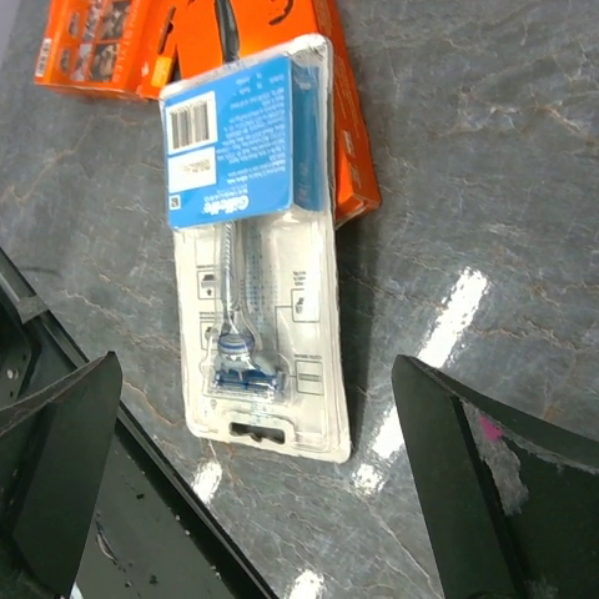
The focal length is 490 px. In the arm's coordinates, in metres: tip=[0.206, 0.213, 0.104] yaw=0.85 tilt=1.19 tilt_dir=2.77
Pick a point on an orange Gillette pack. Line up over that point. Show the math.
Orange Gillette pack: pixel (266, 24)
Spot straight below the gripper: (393, 376)
Offset right in the picture ≈ -0.046 m
Offset up in the picture ≈ 0.191 m
Picture right, in the arm's axes = (cos(yaw), sin(yaw)) = (cos(0.85), sin(0.85)) = (0.660, 0.751)
Picture up, in the arm's axes = (-sin(yaw), cos(yaw)) = (-0.751, 0.660)
Move = offset right · picture right + offset up · picture up = -0.046 · (0.660, 0.751) + 0.191 · (-0.751, 0.660) = (-0.174, 0.092) m
New position = tip + move = (0.206, 0.213) + (-0.174, 0.092) = (0.032, 0.305) m
Length of the move = √((-0.174)² + 0.092²) = 0.197 m
Lined up before the move (within 0.02 m)? 0.197 ≥ 0.02, so no
